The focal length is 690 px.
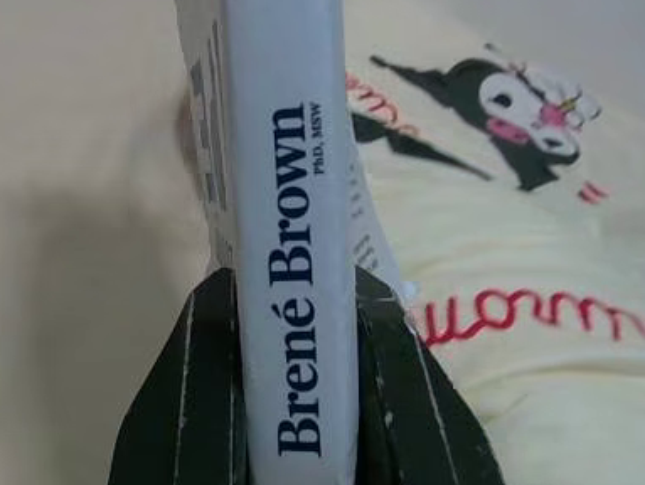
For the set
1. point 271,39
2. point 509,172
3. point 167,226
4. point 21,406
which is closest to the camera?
point 271,39

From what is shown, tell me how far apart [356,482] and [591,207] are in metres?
0.589

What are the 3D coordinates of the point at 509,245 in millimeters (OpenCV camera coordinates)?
(88, 1, 341)

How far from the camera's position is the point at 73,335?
1.040 ft

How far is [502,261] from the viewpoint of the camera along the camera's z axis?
12.87 inches

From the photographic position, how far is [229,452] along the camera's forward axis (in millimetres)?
66

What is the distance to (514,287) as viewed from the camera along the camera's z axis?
311mm

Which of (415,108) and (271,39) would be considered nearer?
(271,39)

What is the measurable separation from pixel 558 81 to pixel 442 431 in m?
0.778

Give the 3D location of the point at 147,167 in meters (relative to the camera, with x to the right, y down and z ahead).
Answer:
(-0.118, -0.051, 0.454)

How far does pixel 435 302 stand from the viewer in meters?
0.304

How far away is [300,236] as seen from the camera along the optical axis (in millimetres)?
69

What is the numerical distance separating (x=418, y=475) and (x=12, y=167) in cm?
39.2

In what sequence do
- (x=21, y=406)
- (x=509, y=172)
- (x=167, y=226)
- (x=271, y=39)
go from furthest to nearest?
1. (x=509, y=172)
2. (x=167, y=226)
3. (x=21, y=406)
4. (x=271, y=39)

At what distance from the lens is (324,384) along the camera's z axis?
71 mm

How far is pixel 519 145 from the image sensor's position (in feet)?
2.159

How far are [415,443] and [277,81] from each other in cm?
3.8

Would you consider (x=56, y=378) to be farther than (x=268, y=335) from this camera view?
Yes

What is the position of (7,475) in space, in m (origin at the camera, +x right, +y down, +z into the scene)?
(-0.119, 0.089, 0.254)

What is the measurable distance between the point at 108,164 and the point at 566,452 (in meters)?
0.319

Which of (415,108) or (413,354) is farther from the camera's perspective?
(415,108)

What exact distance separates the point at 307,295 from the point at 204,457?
0.060ft

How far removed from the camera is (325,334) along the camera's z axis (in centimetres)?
7.1
